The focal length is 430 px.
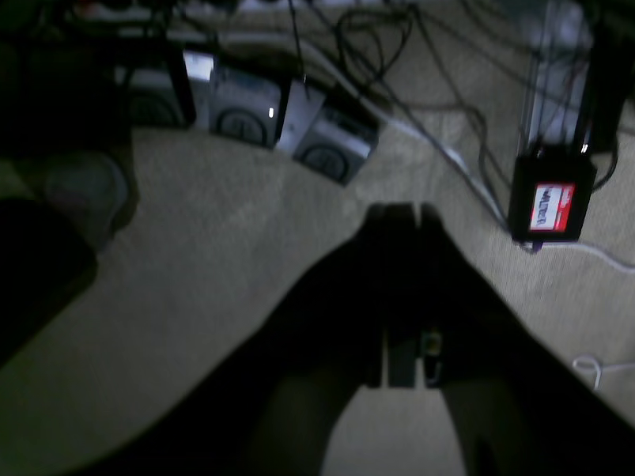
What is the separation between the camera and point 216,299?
3.094 ft

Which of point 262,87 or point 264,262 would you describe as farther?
point 264,262

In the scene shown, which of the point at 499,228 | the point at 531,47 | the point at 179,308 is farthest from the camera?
the point at 179,308

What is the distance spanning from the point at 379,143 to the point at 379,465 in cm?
88.3

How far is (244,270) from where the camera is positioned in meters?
0.876

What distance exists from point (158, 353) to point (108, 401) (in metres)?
0.298

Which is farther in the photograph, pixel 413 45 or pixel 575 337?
pixel 575 337

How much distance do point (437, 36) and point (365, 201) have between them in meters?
0.282

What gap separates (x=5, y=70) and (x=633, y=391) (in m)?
1.349

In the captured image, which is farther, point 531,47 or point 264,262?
point 264,262

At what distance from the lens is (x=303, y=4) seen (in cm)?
47.5

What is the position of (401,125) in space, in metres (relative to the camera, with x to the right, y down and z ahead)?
(0.127, -0.170, 0.634)

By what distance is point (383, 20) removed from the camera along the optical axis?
55.3 centimetres

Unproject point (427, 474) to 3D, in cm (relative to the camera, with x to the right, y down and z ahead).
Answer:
(29.5, 63.4, 111.5)

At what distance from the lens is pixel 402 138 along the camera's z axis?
25.43 inches

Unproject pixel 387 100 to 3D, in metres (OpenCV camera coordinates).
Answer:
(0.103, -0.201, 0.616)

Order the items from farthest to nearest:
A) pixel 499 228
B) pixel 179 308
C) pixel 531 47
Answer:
pixel 179 308, pixel 499 228, pixel 531 47

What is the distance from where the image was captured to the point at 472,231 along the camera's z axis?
72.4cm

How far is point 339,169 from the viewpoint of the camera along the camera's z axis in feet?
2.176

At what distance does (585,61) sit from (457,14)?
6.75 inches

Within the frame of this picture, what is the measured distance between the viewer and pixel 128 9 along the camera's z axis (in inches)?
20.10

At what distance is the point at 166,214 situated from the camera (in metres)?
0.824

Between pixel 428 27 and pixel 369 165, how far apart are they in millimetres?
222
